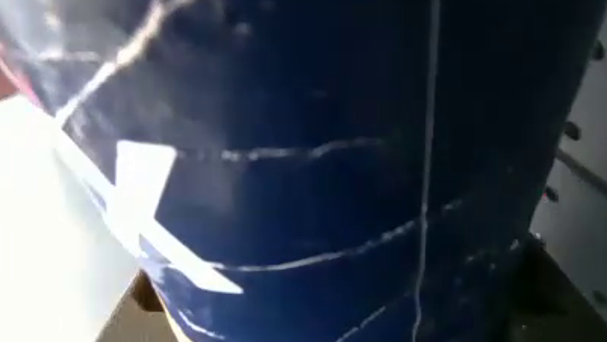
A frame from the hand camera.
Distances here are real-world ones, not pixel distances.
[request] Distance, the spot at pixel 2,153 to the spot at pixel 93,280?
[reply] The distance is about 147 millimeters.
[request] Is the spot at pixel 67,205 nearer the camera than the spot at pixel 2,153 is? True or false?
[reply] True
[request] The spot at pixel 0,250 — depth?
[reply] 259 millimeters, roughly.
